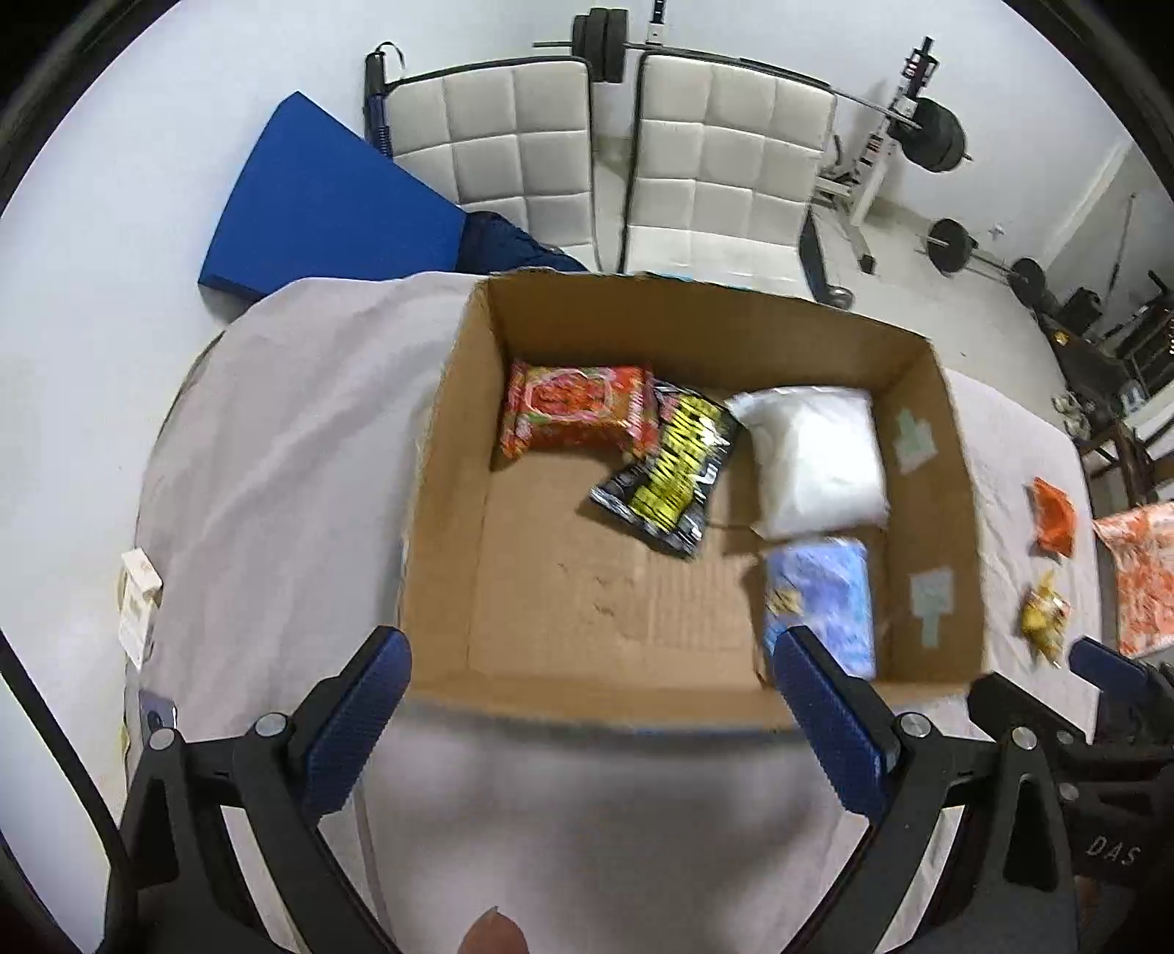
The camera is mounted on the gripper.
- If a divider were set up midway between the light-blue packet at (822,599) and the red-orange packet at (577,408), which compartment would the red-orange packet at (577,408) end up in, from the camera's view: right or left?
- Left
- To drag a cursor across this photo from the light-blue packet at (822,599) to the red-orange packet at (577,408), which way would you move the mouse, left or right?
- Left
